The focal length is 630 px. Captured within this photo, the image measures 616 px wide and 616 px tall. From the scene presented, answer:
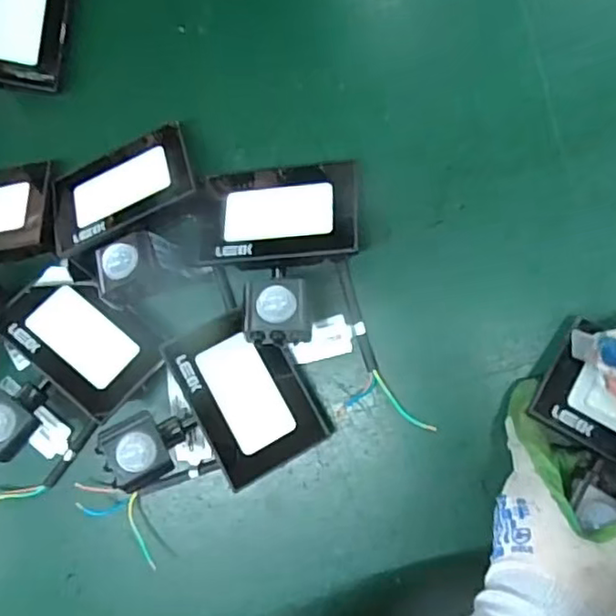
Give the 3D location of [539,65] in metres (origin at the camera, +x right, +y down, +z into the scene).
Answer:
(0.160, -0.167, 0.434)

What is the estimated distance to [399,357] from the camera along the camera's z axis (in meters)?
0.439

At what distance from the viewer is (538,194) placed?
0.429 metres

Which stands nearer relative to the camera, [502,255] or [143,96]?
[502,255]

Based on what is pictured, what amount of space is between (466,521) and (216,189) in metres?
0.286

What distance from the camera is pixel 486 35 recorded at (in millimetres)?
445

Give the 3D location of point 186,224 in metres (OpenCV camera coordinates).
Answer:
(-0.086, -0.059, 0.446)

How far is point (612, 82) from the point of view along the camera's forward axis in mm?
422

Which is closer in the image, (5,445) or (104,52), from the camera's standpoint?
(5,445)

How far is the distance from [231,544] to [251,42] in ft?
1.209

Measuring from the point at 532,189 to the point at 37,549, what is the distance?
0.452m

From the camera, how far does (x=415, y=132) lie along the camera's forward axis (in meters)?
0.446

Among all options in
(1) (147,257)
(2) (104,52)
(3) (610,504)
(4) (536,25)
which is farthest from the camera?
(2) (104,52)

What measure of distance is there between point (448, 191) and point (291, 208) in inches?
4.38

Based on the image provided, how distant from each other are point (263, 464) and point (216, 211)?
17.9cm

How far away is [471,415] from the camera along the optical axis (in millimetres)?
431

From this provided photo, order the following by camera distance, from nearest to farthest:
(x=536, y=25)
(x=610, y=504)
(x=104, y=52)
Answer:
(x=610, y=504) → (x=536, y=25) → (x=104, y=52)

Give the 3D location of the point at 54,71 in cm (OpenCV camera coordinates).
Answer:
(-19.2, -17.9, 47.5)

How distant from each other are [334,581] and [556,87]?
37.1cm

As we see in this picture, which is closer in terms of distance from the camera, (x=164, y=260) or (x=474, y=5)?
(x=164, y=260)

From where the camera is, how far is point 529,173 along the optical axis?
16.93 inches

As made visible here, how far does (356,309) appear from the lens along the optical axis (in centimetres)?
44.2

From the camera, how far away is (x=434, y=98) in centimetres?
44.7
